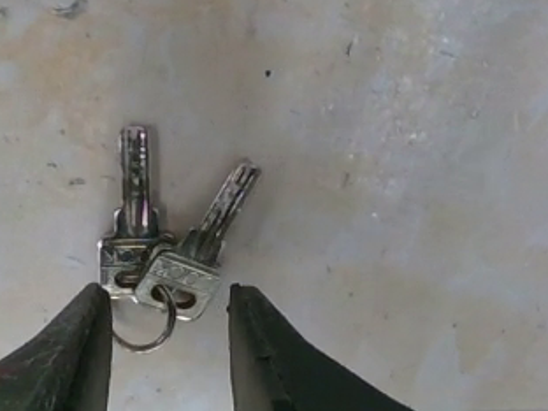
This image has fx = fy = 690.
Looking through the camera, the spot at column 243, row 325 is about 4.6 inches away.
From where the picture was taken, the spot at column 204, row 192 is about 6.0 inches away.
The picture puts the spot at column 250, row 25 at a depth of 5.4 inches.
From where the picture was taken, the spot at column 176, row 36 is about 5.4 inches away.
